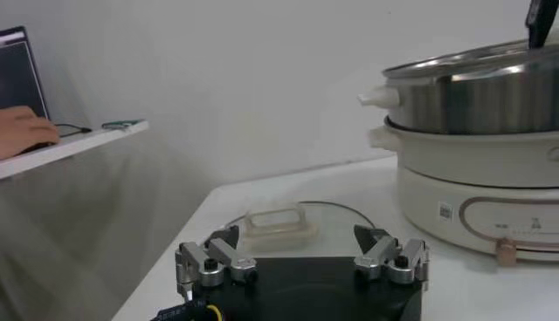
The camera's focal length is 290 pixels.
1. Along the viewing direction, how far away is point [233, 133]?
~73.3 cm
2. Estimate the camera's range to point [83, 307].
~94.3 cm
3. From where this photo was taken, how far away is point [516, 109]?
~25.7 cm
